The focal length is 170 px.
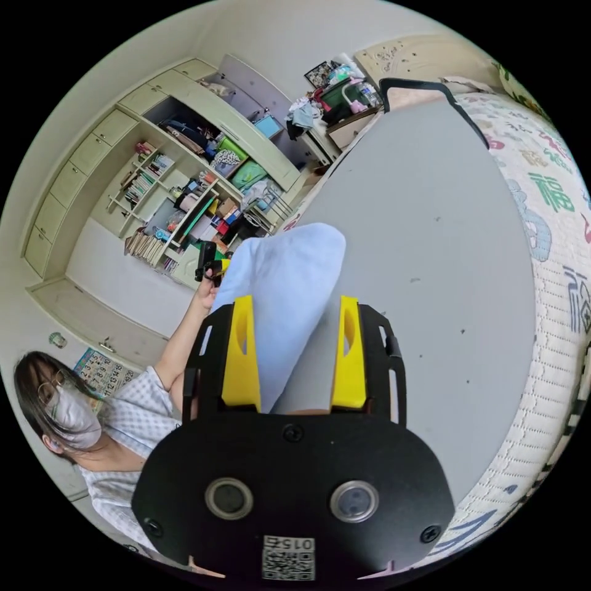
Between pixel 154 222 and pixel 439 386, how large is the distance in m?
2.60

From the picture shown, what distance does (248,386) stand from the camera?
0.06m

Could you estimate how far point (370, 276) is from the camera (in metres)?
0.17

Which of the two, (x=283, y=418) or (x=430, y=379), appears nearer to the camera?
(x=283, y=418)

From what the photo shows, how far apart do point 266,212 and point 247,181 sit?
0.48 metres

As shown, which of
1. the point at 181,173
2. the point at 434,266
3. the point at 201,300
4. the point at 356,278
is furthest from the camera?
the point at 181,173

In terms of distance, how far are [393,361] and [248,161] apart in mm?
2483

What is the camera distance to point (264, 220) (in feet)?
6.66

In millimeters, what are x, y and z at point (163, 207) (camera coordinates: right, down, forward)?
(-1672, -1142, 1621)

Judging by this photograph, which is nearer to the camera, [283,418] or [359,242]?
[283,418]

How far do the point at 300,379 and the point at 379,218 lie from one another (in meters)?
0.23

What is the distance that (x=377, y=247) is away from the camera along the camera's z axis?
188mm

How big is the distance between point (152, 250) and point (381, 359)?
7.093 feet

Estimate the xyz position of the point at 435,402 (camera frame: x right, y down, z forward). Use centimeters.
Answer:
(10.0, 7.4, 8.4)

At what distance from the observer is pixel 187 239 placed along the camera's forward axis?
181.8cm

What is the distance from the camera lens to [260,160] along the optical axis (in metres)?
1.72

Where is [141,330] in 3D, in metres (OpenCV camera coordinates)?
(-2.164, 0.454, 1.827)

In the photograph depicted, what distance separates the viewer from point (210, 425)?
0.04m

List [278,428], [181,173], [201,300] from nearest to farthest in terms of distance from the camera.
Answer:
1. [278,428]
2. [201,300]
3. [181,173]

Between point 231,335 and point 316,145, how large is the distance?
7.197 feet

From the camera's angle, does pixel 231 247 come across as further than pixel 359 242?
Yes

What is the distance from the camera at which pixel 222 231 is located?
210.8 centimetres

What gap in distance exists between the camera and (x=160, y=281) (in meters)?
1.96
